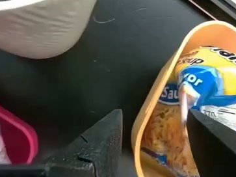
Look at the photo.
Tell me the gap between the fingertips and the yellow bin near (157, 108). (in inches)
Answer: ~2.0 in.
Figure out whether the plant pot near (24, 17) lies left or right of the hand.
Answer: Left.
